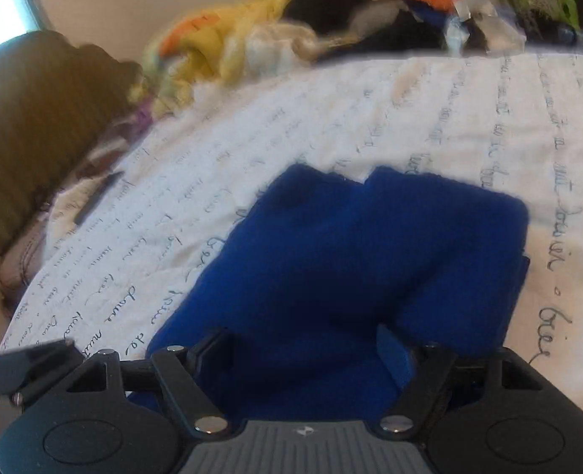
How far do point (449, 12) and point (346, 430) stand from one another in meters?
1.381

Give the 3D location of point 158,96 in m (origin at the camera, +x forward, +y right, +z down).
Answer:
(0.889, -0.434, -0.462)

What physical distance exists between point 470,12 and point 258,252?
715 millimetres

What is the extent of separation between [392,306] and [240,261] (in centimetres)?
9.2

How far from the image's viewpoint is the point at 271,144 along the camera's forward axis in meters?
0.410

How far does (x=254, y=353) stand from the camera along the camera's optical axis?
0.142 metres

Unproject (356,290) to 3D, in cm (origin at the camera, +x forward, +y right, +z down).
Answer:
(15.2, 3.2, 2.6)

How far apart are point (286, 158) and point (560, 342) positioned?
32.6cm

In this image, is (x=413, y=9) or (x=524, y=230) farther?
(x=413, y=9)

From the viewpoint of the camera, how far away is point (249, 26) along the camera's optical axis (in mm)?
745

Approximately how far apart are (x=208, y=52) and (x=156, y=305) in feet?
2.682

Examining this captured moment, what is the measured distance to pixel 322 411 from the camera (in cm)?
12.1

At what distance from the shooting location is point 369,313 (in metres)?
0.145

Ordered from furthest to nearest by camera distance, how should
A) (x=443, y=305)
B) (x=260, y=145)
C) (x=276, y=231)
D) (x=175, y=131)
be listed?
(x=175, y=131), (x=260, y=145), (x=276, y=231), (x=443, y=305)

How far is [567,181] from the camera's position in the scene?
0.609 ft

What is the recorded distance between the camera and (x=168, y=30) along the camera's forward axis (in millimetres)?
814

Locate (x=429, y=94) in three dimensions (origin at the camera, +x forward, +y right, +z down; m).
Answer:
(0.370, 0.184, -0.197)

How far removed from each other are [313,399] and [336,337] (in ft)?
0.106

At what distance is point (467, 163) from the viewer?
0.246m

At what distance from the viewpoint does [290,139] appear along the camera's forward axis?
401 millimetres

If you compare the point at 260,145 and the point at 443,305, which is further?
the point at 260,145

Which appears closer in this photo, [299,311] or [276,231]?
[299,311]

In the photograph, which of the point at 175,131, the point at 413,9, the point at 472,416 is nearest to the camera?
the point at 472,416
